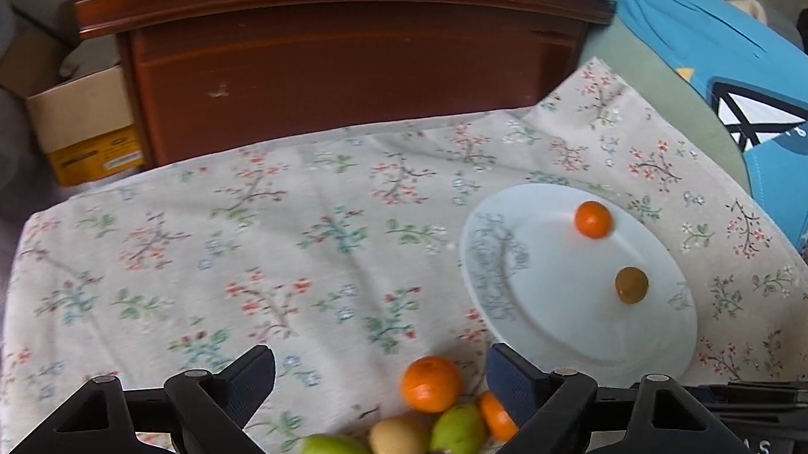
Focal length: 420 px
Is the orange at (432, 381) narrow enough for the robot's fingers, which open to 0.02 meters? (yes/no)
Answer: No
Pretend the robot grabs the flowered cloth at (319, 248) and brings it to the white plate at (542, 287). Does the gripper carry it left or right in the frame?
Answer: Right
Tell me the move, in the camera's own directions (left/right, up/down, forward/back), that brings the white plate at (542, 287) to where the orange at (432, 381) is.
Answer: Left: 0.089 meters; down: 0.041 meters; back: 0.076 meters
